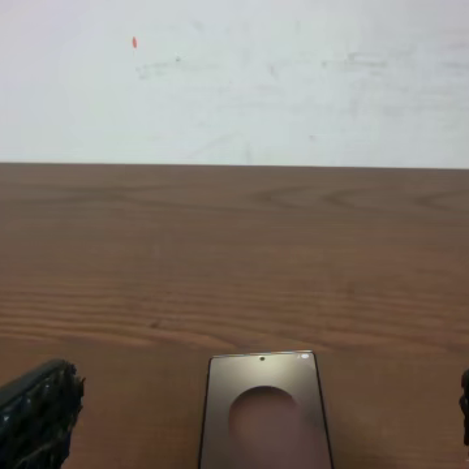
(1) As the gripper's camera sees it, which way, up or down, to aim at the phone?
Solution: Down
